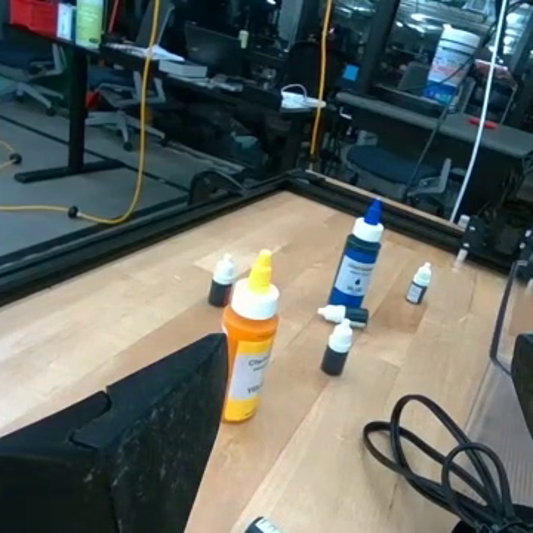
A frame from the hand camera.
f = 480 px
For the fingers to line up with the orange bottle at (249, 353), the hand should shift 5.2 cm left.
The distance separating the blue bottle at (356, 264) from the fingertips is 34.7 cm.
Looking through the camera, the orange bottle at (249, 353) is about 30.0 cm away.
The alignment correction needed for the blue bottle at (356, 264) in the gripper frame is 2.7 cm right and 9.3 cm down.
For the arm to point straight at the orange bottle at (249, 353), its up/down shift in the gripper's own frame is 9.4 cm down.
